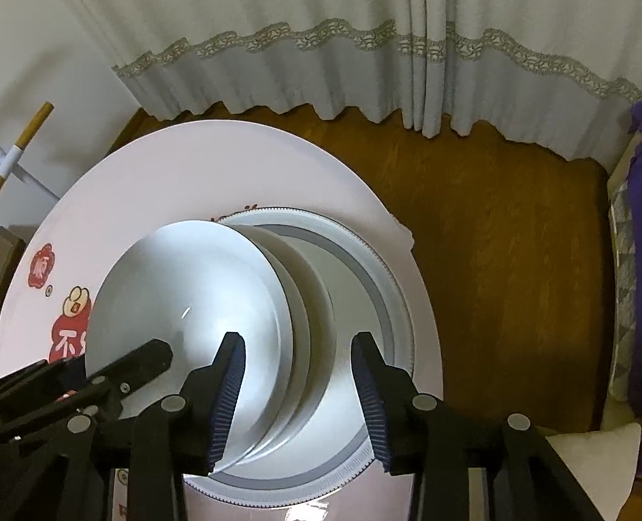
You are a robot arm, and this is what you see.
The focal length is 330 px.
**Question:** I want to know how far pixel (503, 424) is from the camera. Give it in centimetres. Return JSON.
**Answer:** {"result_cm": 6.8}

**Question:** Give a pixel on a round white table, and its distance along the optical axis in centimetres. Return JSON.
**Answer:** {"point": [197, 153], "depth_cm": 32.5}

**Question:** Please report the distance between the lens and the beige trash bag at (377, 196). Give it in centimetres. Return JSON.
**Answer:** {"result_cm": null}

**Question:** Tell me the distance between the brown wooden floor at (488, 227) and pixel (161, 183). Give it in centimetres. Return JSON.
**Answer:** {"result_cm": 93.3}

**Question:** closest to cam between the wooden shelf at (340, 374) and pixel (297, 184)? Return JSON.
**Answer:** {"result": null}

